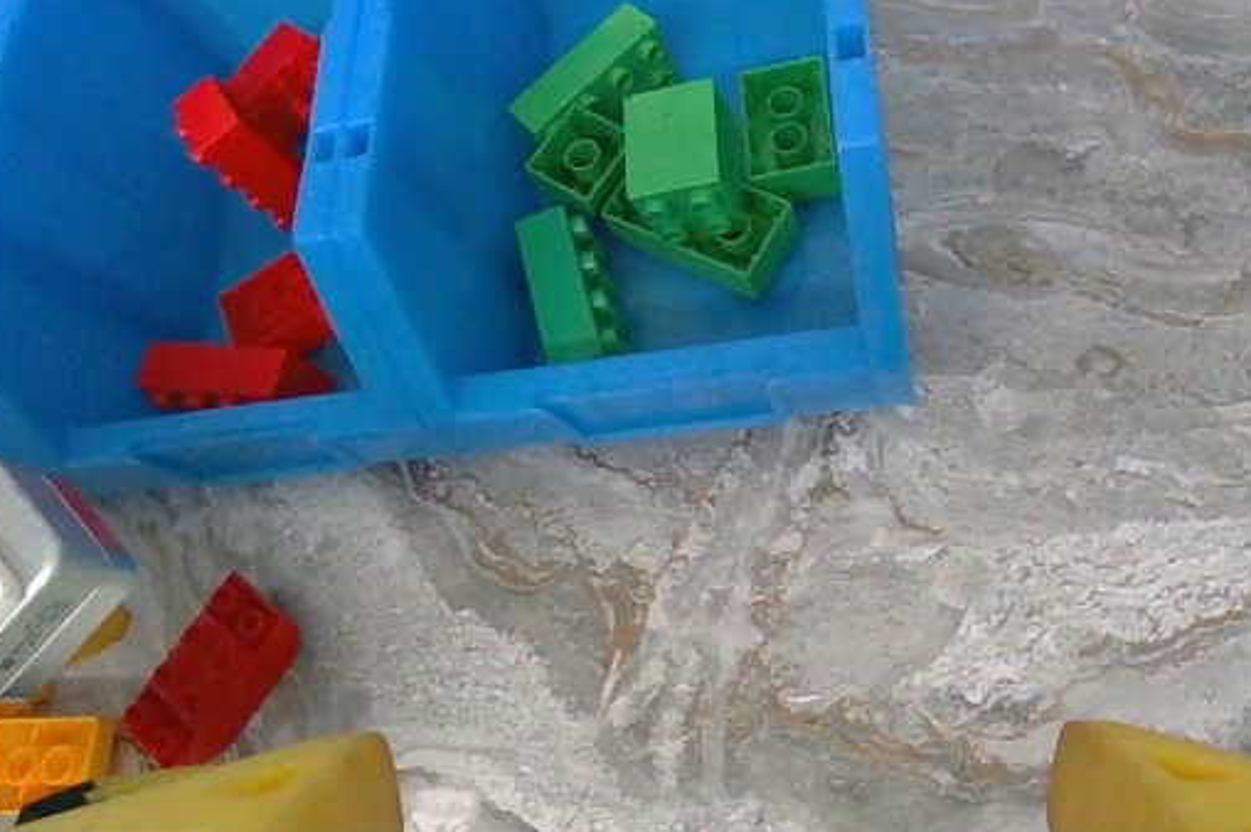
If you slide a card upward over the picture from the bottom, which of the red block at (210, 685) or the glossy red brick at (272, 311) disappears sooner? The red block
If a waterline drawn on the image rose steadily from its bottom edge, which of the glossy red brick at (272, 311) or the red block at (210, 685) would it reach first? The red block
